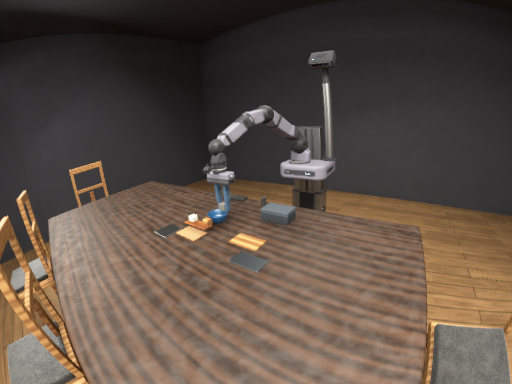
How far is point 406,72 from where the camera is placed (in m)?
2.244

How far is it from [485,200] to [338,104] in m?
2.975

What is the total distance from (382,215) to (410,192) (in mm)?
874

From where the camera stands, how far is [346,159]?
327.1cm

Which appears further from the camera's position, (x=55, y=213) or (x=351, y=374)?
(x=55, y=213)

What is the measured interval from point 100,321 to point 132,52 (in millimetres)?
4381

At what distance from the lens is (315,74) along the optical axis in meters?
3.085

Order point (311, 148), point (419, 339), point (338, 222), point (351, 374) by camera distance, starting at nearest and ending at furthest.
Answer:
point (351, 374) < point (419, 339) < point (338, 222) < point (311, 148)

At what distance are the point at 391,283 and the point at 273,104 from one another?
3733mm

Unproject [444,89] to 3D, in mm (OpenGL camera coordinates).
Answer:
(2733, 1486, -1970)

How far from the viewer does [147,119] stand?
11.771 ft

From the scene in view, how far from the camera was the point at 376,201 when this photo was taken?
9.635 feet

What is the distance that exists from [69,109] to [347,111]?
449.6 centimetres

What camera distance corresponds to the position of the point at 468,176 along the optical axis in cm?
208.7

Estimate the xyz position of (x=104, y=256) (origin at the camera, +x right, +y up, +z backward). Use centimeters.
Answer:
(-64.7, -27.5, -72.2)

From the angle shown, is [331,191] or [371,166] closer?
[371,166]

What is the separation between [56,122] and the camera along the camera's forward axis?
2164 mm

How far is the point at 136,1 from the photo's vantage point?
6.041 ft

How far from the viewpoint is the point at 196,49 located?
4.148 meters

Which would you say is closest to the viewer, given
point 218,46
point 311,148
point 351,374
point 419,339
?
point 351,374

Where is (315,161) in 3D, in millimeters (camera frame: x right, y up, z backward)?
(349, 179, -1208)

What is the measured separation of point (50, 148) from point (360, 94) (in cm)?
491.6
